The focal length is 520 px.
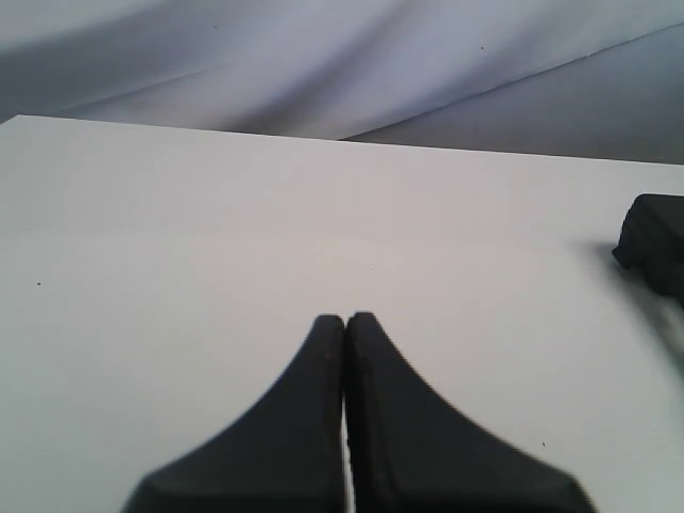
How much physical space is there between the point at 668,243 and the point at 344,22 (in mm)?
597

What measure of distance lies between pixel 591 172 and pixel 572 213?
0.118 metres

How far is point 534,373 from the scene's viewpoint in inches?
14.31

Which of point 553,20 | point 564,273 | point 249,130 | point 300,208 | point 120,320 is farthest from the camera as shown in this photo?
point 249,130

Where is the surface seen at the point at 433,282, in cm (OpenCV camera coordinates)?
(7.9, 4.2, 44.3)

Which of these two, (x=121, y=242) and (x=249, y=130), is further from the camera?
(x=249, y=130)

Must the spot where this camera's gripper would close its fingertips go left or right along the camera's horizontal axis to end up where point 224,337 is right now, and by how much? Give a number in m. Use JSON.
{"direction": "left", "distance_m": 0.084}

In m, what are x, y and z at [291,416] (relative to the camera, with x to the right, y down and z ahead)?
(-0.007, 0.026, 0.074)

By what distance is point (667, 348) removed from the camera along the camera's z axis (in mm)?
390

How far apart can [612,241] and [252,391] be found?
37.6 centimetres

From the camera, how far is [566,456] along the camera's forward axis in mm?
310

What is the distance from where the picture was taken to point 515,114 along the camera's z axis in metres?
0.923

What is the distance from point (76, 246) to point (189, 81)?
509mm

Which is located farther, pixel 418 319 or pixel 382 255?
pixel 382 255

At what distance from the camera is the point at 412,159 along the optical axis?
0.651 metres

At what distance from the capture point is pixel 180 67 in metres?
0.882

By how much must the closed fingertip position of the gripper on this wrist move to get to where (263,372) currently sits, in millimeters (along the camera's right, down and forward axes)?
(-53, 62, 233)

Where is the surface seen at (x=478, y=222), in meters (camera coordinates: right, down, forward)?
(0.139, -0.010, 0.530)

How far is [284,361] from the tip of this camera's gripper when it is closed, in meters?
0.251

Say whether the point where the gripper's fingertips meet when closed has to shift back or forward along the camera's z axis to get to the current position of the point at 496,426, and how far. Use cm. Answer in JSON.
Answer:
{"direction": "forward", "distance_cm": 20.6}

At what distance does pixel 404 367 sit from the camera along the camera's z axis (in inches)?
3.60

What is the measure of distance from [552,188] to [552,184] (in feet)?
0.033

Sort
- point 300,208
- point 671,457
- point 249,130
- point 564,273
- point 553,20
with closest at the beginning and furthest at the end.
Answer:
point 671,457, point 564,273, point 300,208, point 553,20, point 249,130

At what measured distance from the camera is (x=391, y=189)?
58.1 centimetres

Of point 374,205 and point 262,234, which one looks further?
point 374,205

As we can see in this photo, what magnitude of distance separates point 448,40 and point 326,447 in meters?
0.875

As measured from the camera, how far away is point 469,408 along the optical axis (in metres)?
0.336
